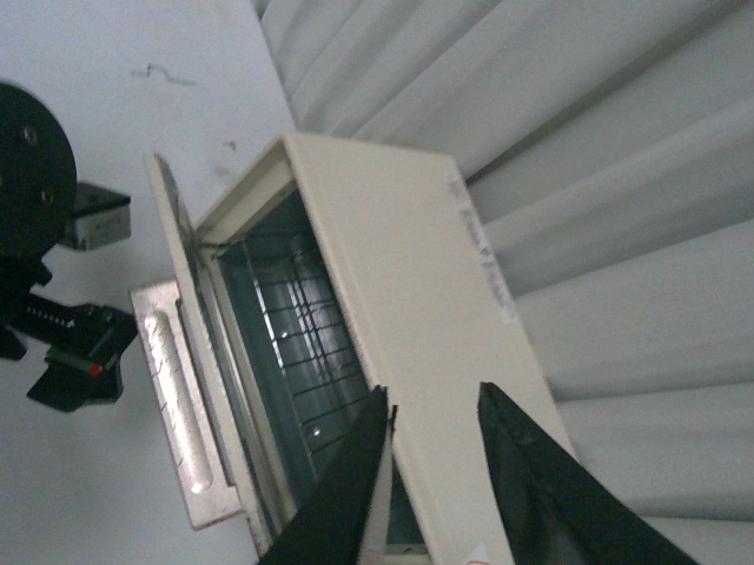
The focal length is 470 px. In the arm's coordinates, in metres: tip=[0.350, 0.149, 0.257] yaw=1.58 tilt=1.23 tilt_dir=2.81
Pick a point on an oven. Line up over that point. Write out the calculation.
Oven: at (402, 258)
Spot straight below the gripper: (32, 517)
Offset right in the image ≈ 0.130 m
Offset up in the image ≈ 0.167 m
Image right, in the arm's axes = (cos(yaw), sin(yaw)) = (cos(1.58), sin(1.58)) = (-0.009, 1.000)
Image up, in the arm's axes = (-sin(yaw), cos(yaw)) = (-1.000, -0.009)
Move = offset right × image right + offset up × image up = 0.130 × (-0.009, 1.000) + 0.167 × (-1.000, -0.009) = (-0.168, 0.128) m
Target = tip + move = (0.350, 0.149) + (-0.168, 0.128) = (0.182, 0.277) m
Distance to move = √((-0.168)² + 0.128²) = 0.211 m
Lined up to begin with (within 0.02 m)? 0.211 ≥ 0.02, so no
